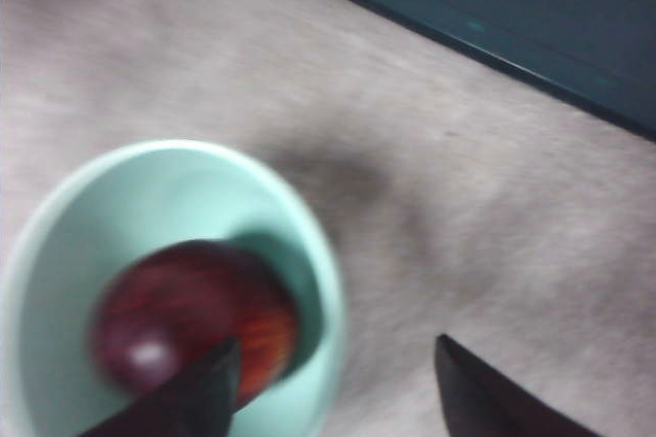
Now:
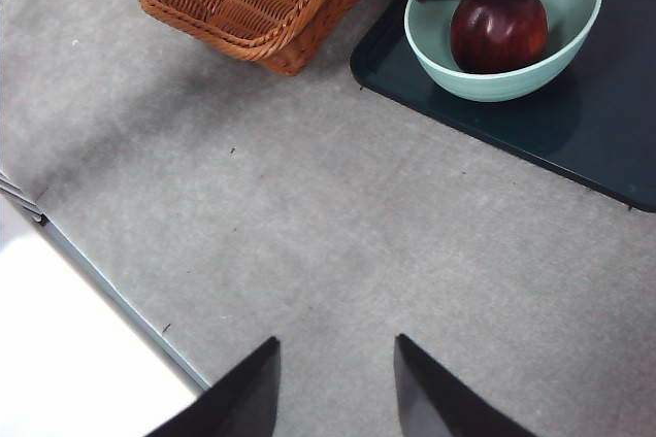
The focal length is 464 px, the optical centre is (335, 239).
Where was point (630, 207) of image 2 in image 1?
out of view
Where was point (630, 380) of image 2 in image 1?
out of view
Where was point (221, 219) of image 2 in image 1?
hidden
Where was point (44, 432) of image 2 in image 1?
out of view
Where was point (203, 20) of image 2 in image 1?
out of view
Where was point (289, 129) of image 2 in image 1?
[141, 58]
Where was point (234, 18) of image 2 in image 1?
out of view
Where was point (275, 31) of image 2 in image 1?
out of view
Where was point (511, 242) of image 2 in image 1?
[541, 274]
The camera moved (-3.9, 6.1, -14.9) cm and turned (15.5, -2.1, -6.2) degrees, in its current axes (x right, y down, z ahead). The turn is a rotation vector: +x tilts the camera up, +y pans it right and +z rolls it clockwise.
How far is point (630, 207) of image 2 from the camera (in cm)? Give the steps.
Match in image 1: out of view, so can't triangulate
Depth ≈ 28.4 cm
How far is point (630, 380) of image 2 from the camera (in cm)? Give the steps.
Match in image 1: out of view, so can't triangulate
Depth ≈ 25.1 cm
